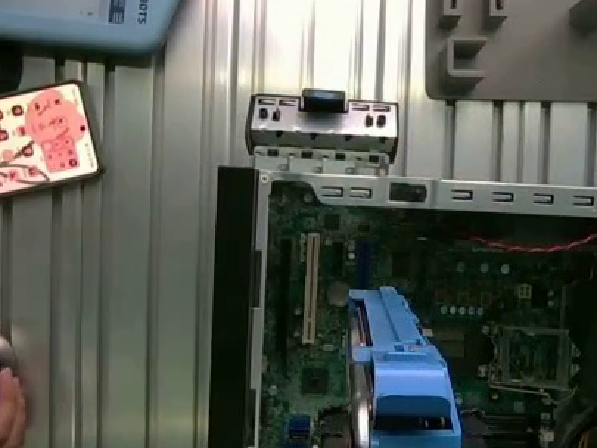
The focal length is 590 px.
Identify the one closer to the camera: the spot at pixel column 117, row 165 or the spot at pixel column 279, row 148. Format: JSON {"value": "spot at pixel column 279, row 148"}
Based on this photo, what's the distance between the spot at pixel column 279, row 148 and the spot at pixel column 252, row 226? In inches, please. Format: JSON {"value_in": 2.6}
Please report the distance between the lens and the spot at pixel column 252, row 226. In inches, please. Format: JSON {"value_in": 12.2}
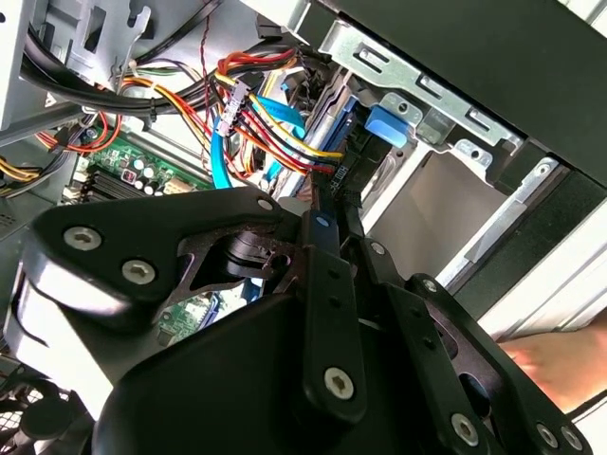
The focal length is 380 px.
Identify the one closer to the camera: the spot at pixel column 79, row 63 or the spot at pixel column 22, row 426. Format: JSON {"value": "spot at pixel column 79, row 63"}
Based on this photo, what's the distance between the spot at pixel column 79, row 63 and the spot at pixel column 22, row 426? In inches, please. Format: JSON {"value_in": 11.2}
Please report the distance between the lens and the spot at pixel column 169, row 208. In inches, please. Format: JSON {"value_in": 3.6}
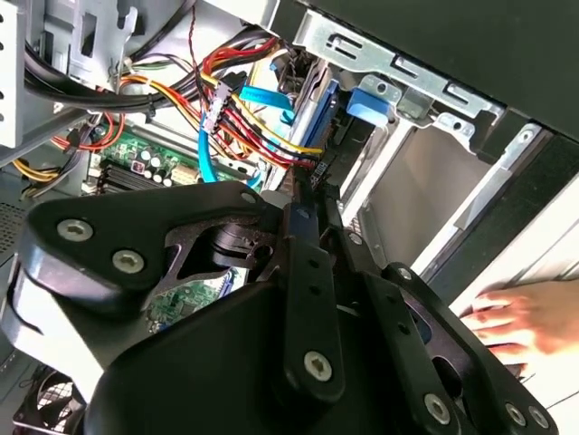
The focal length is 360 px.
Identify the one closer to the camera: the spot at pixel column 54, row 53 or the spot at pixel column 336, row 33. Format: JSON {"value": "spot at pixel column 336, row 33"}
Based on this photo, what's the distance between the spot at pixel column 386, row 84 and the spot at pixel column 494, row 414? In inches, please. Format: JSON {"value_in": 4.5}
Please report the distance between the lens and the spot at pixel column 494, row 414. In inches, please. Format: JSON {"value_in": 3.0}
